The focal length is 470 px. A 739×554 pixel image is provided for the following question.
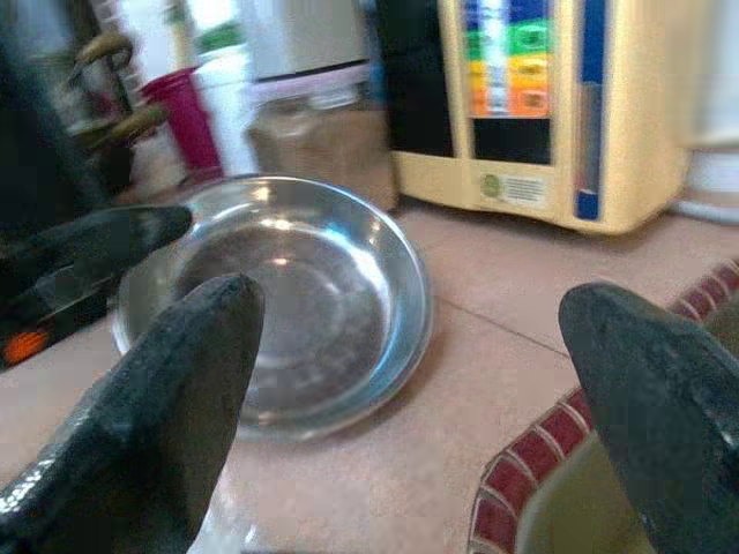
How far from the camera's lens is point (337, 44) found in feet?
1.319

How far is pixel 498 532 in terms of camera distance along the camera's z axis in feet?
0.548

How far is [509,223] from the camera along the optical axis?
15.77 inches

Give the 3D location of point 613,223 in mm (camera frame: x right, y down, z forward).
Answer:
(163, -32, 303)

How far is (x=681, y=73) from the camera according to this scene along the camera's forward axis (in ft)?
0.960

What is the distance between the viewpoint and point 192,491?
0.068m

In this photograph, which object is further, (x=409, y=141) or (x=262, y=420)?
(x=409, y=141)

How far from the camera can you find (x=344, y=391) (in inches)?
9.30

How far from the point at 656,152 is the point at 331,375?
0.838 ft

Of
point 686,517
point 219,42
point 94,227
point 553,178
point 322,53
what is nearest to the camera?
point 686,517

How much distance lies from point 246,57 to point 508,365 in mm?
357

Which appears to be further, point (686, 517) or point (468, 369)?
point (468, 369)

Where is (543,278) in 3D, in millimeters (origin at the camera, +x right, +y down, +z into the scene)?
(119, 4, 312)

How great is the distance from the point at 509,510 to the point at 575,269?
0.191 metres

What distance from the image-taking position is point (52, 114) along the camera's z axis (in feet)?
1.114

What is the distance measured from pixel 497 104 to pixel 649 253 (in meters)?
0.149

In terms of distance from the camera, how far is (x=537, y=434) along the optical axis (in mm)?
201

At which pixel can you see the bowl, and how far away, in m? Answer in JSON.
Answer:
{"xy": [289, 301], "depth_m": 0.271}
